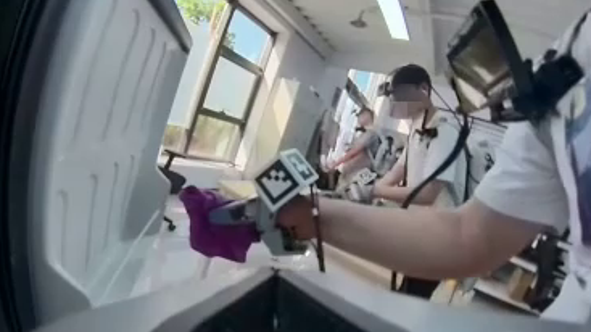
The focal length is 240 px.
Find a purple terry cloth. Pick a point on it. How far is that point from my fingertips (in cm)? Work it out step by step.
Where the fingertips would meet: pixel (285, 265), depth ≈ 11.0 cm
Purple terry cloth: pixel (229, 242), depth ≈ 41.4 cm
Ahead = object depth − fingertip depth = 41.4 − 11.0 = 30.4 cm
Right of the fingertips ≈ -7.8 cm
Down from the fingertips ≈ 10.4 cm
Total distance = √(ahead² + right² + down²) = √(30.4² + (-7.8)² + 10.4²) = 33.1 cm
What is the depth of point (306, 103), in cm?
326.4
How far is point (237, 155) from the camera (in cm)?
350.7
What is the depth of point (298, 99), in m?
3.08
